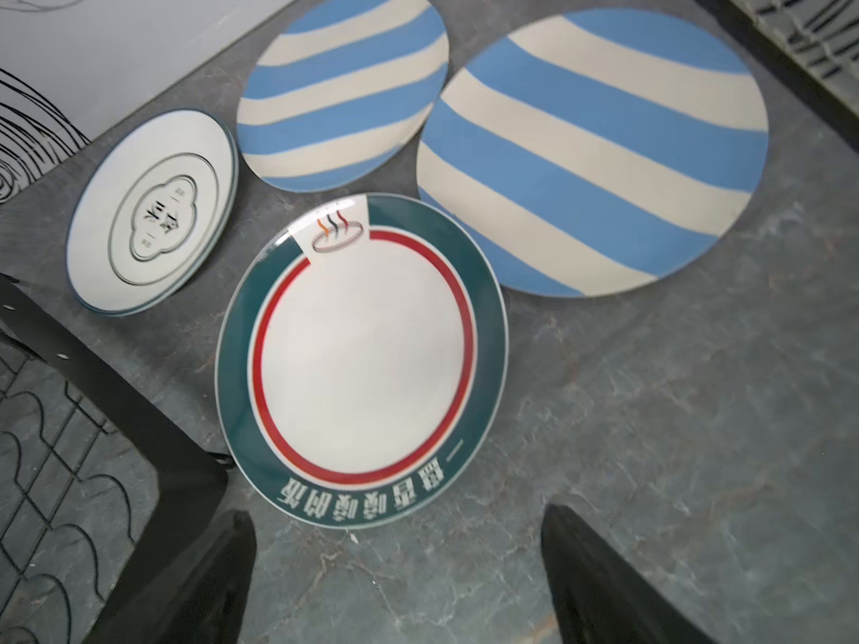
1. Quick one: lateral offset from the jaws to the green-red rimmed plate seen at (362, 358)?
Left 1.0 in
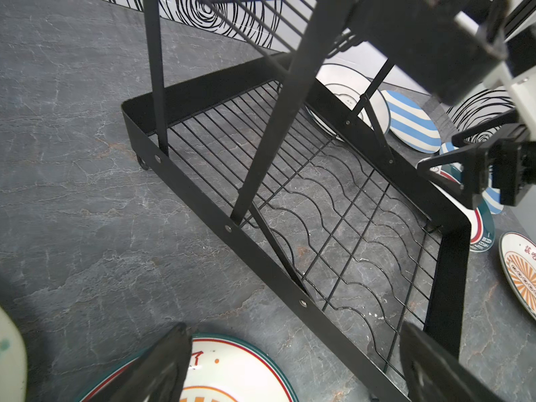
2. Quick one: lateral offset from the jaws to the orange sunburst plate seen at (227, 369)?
Left 2.4 in
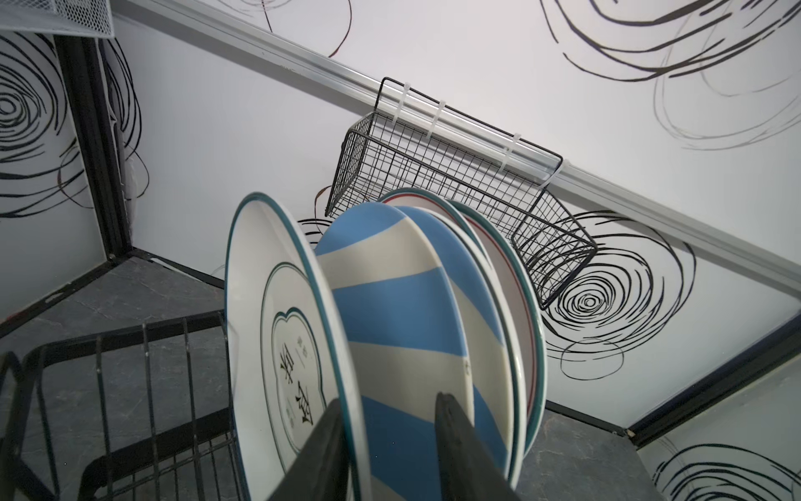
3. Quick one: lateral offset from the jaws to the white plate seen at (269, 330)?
Left 2.9 in
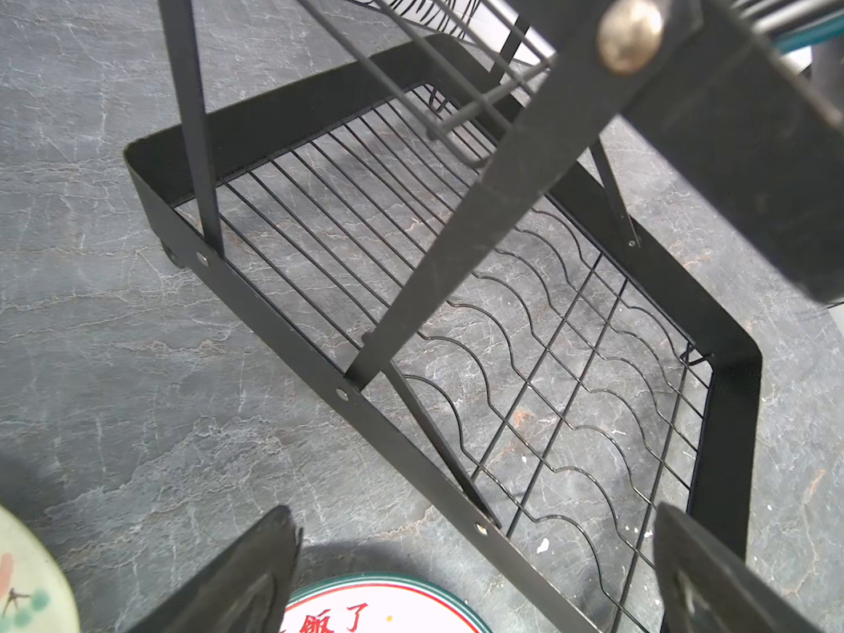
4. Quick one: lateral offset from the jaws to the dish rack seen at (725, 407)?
Right 8.8 in
